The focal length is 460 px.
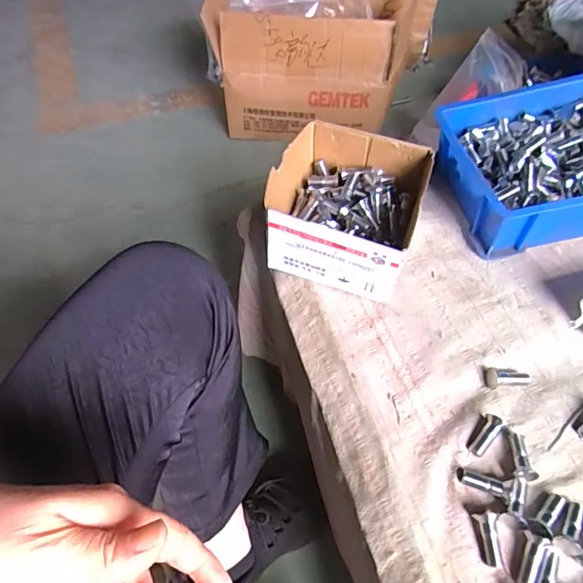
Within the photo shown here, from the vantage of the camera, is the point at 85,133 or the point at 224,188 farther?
the point at 85,133

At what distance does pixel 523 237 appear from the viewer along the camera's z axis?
0.476 metres

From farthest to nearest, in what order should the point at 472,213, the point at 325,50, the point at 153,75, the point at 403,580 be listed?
the point at 153,75, the point at 325,50, the point at 472,213, the point at 403,580

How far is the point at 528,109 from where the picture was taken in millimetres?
532

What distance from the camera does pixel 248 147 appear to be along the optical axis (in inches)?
42.70

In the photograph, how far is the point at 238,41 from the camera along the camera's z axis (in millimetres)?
925

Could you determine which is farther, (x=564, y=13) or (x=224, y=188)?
(x=564, y=13)

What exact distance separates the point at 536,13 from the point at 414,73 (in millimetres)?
456

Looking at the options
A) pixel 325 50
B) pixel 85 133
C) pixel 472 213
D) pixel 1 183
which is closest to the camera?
pixel 472 213

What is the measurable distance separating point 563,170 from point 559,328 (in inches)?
7.14

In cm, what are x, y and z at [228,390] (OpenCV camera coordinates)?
(-5.7, 9.0, 42.0)

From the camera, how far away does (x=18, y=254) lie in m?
0.909

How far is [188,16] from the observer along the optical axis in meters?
1.456

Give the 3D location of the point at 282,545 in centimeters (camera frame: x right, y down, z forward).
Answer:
(-1.1, 30.0, 54.8)

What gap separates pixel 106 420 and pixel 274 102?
0.827 metres

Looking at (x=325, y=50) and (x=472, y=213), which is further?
(x=325, y=50)

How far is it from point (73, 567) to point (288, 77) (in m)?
0.958

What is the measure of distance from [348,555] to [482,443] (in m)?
0.269

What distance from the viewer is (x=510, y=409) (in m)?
0.402

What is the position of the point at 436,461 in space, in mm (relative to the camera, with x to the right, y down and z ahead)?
(116, 136, 371)

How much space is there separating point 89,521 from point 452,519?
26.0 cm

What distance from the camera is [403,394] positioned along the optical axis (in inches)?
16.02

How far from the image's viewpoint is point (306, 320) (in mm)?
453
